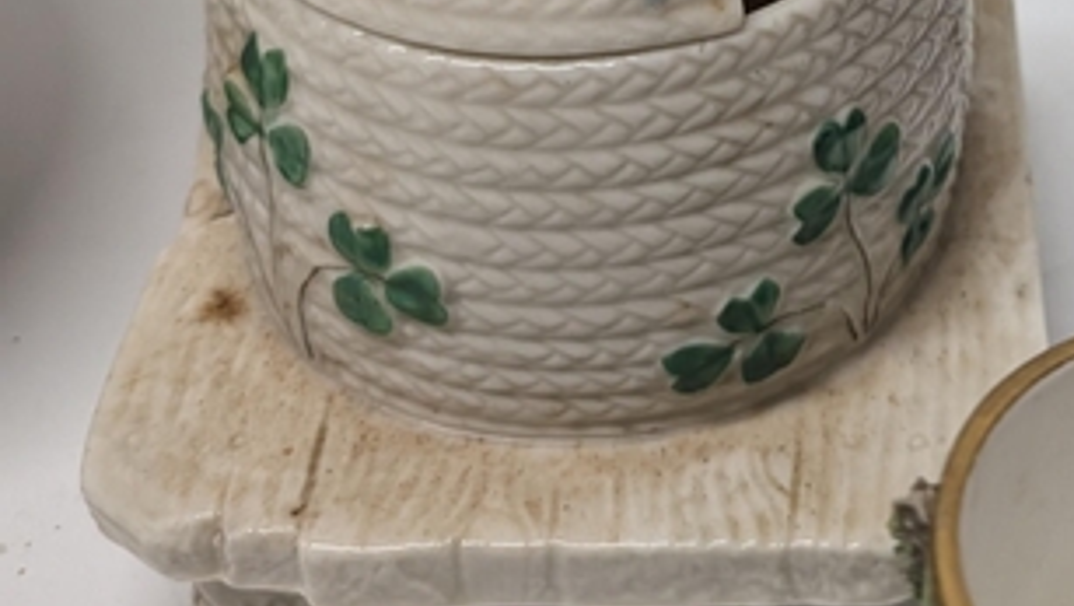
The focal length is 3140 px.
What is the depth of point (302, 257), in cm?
43.8
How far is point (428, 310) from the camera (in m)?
0.431
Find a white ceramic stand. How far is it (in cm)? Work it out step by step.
Pixel: (540, 513)
Opposite edges: (113, 534), (1044, 338)
Span in the image = sqrt((1044 - 113)^2 + (534 - 338)^2) = 951 px
Real span: about 13.4 cm
Depth = focal length * real span / span in the image = 3140 * 13.4 / 951 = 44.2 cm
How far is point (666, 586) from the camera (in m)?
0.438
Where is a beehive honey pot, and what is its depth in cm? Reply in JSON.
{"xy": [568, 117], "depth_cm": 41.3}
